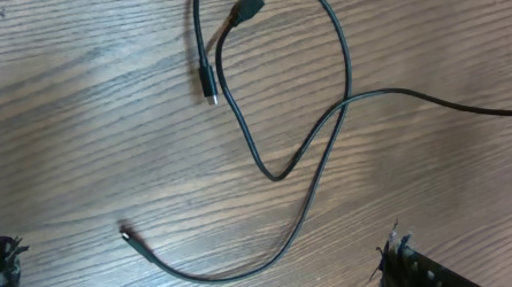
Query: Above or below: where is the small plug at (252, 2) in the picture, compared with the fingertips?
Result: Above.
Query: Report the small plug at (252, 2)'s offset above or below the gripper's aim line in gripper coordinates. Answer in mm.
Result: up by 30
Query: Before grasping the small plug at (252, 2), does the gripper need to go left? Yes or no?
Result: No.
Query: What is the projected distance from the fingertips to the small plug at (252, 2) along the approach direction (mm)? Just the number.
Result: 255
